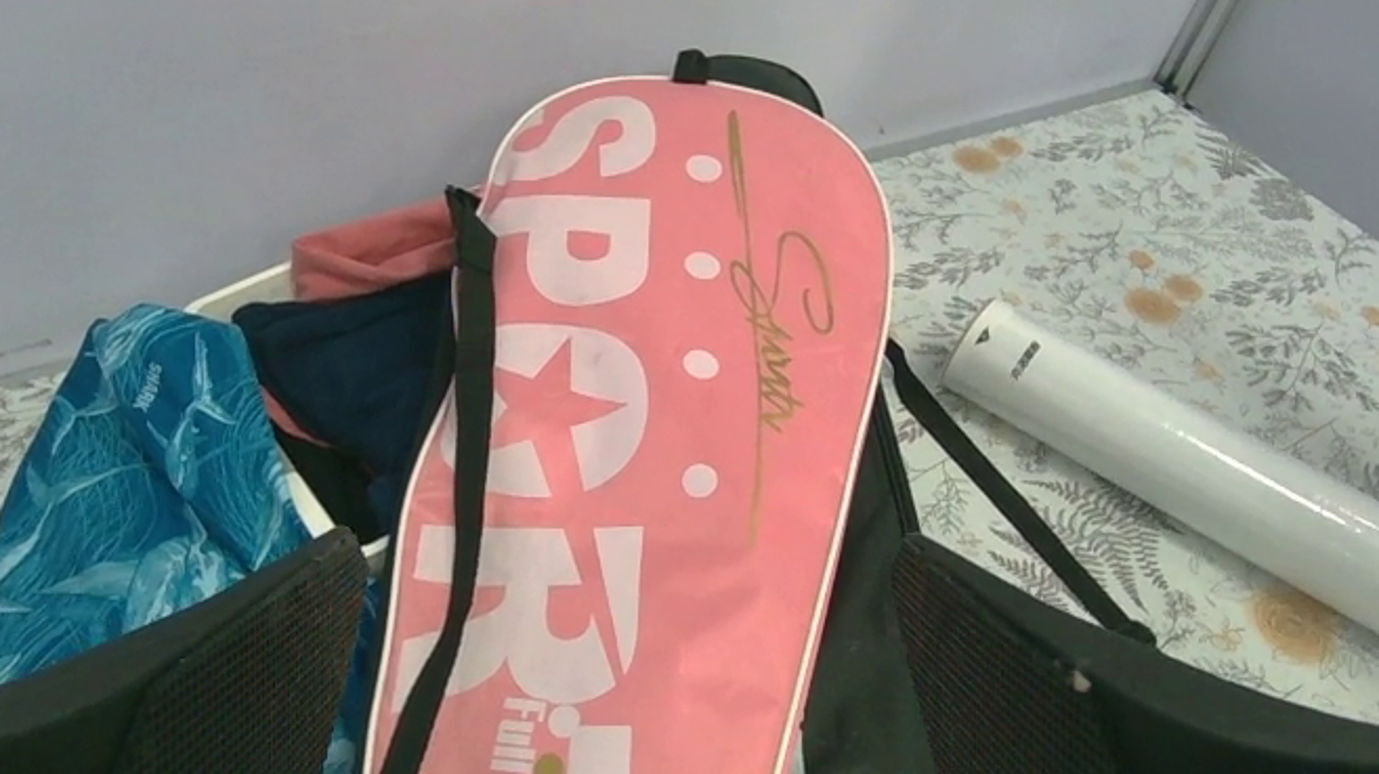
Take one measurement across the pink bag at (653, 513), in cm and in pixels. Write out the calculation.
True size ≈ 19.4 cm
Opposite edges: (417, 474), (837, 544)
Apparent size = sqrt((837 - 417)^2 + (544 - 474)^2) = 426 px
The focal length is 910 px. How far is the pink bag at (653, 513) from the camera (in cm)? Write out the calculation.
Depth = focal length * true size / apparent size = 910 * 19.4 / 426 = 41.4 cm
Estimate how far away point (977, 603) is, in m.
0.114
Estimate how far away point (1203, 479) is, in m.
0.515
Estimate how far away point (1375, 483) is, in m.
0.578
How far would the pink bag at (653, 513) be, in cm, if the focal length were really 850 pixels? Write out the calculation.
Depth = focal length * true size / apparent size = 850 * 19.4 / 426 = 38.7 cm
